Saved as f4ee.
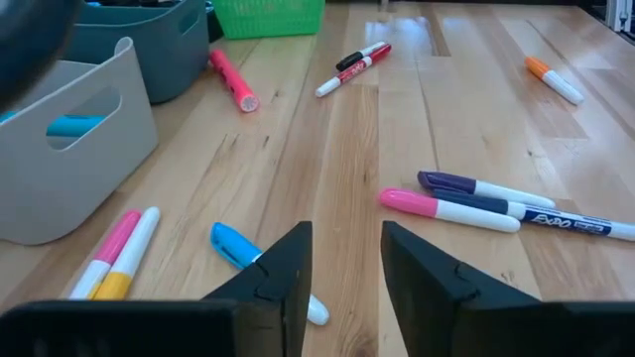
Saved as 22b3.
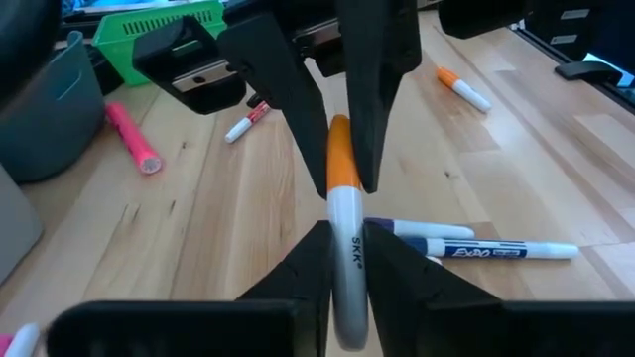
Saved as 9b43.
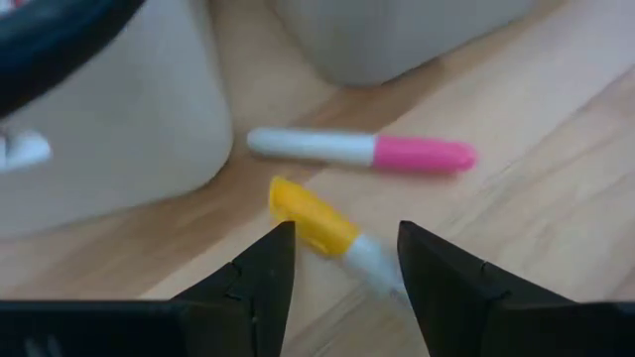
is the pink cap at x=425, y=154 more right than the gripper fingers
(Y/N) Y
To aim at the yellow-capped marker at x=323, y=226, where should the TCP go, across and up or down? 0.009 meters left, 0.001 meters up
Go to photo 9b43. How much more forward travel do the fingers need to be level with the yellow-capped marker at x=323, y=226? 0.007 meters
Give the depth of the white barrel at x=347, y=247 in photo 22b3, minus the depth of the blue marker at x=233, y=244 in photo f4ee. -0.089 meters
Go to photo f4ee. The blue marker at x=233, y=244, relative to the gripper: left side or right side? left
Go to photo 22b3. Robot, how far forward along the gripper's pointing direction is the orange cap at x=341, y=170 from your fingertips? 0.014 meters
